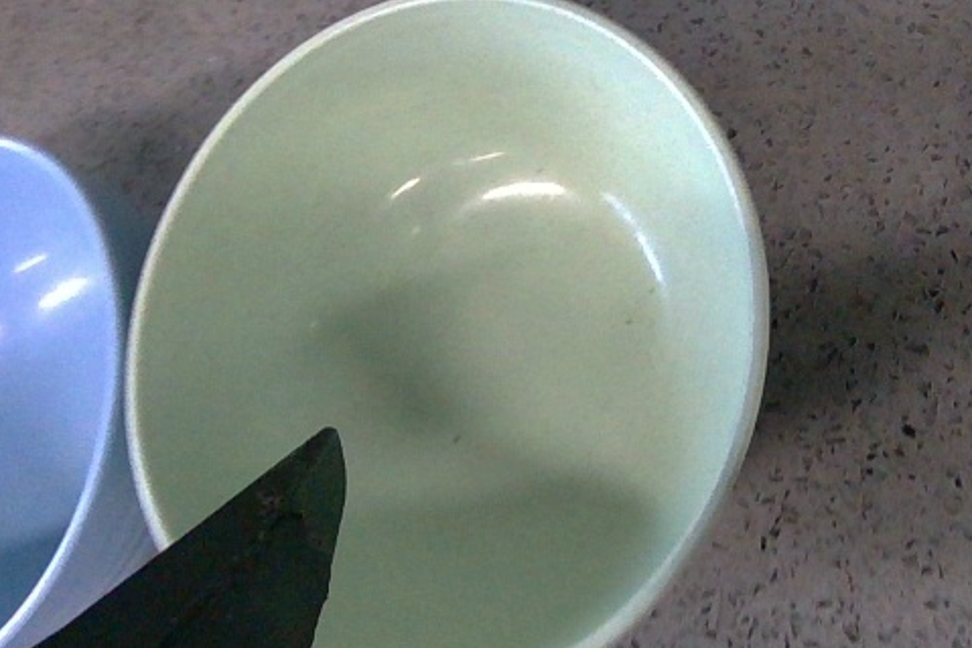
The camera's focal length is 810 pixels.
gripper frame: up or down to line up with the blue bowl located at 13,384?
Down.
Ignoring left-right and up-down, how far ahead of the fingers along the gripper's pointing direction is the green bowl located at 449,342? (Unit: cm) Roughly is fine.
8 cm.
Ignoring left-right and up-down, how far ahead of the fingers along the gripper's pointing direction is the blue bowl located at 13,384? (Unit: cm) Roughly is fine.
11 cm.
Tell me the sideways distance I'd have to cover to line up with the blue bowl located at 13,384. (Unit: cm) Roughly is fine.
Left 18 cm.
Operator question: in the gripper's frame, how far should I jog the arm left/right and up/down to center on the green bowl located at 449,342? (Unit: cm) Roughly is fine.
Left 4 cm, down 4 cm.
